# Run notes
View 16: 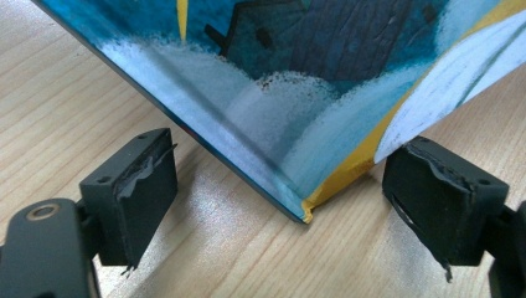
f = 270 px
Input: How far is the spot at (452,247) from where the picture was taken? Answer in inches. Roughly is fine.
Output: 3
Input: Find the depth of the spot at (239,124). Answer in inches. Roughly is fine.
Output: 3
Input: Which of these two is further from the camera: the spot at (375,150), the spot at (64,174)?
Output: spot at (64,174)
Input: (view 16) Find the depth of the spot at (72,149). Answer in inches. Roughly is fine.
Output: 4
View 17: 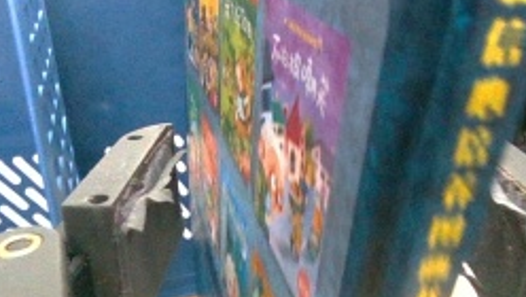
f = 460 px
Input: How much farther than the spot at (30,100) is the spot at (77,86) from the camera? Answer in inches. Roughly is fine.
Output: 4
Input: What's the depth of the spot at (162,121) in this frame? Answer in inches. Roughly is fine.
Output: 11
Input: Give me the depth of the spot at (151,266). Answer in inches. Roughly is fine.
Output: 3
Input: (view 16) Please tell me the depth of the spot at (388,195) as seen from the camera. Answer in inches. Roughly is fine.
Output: 4
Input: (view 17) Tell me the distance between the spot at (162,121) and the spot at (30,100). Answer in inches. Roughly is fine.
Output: 5
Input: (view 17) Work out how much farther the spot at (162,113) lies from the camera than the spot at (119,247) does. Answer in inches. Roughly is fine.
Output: 8
